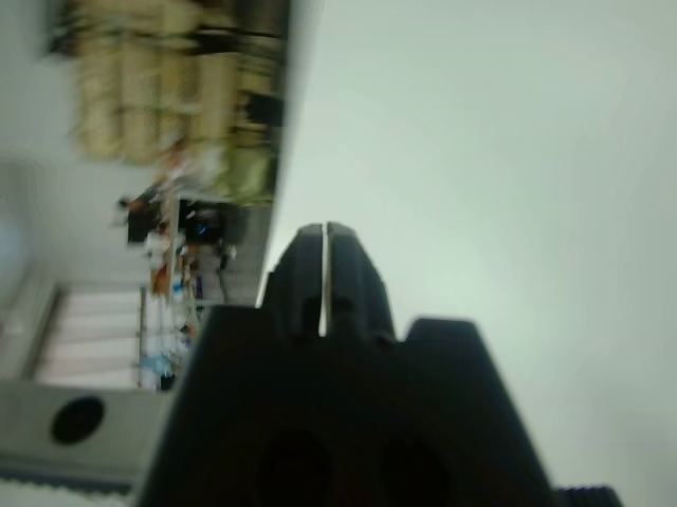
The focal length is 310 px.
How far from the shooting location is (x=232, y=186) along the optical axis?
266.8 centimetres

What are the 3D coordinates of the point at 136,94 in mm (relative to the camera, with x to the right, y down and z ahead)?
(-1585, -1394, 2695)

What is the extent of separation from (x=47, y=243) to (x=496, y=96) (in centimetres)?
522.2

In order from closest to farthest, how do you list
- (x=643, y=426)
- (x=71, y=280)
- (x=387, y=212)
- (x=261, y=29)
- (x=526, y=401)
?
1. (x=643, y=426)
2. (x=526, y=401)
3. (x=387, y=212)
4. (x=261, y=29)
5. (x=71, y=280)

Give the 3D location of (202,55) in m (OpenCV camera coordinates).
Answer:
(-0.944, -1.610, 2.506)

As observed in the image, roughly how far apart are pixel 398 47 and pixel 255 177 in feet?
8.359

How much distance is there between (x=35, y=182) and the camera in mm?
3445

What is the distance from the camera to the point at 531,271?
18.8 cm

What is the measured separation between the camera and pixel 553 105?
0.175 meters

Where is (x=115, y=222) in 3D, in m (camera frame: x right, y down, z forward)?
(-2.650, -0.423, 4.052)

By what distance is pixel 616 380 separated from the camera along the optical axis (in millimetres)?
151

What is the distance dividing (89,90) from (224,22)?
1.272m

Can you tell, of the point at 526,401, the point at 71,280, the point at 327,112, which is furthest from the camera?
the point at 71,280

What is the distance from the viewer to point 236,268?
155.96 inches

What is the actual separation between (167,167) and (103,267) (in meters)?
2.521

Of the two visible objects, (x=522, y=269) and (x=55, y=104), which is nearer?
(x=522, y=269)

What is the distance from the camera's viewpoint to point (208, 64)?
2.522 m

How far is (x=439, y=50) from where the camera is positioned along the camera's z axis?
0.242 meters

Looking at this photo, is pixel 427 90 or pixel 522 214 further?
pixel 427 90

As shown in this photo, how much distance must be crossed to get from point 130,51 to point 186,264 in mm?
2685

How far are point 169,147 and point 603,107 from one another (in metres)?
3.380

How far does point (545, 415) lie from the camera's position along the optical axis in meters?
0.178

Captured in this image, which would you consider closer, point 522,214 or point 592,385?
point 592,385
